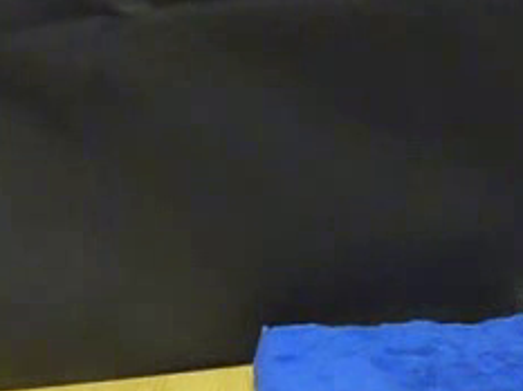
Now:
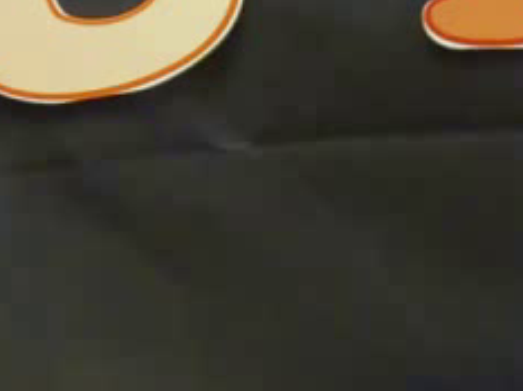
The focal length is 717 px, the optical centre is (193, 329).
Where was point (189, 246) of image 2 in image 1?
[88, 120]
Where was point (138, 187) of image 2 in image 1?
[31, 62]
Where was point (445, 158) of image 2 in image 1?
[361, 17]
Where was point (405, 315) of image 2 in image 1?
[326, 185]
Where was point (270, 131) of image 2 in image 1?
out of view
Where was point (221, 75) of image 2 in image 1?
out of view
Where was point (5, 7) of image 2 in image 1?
out of view
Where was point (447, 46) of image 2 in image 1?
out of view
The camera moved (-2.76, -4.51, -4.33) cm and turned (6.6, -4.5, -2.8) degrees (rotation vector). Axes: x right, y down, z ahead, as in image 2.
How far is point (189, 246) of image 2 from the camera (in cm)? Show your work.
In image 1: (88, 120)
Lens distortion: too large to triangulate
Depth by eye ~ 59.8 cm
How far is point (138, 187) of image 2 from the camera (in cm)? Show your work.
In image 1: (31, 62)
Lens distortion: too large to triangulate
Depth by eye ~ 59.3 cm
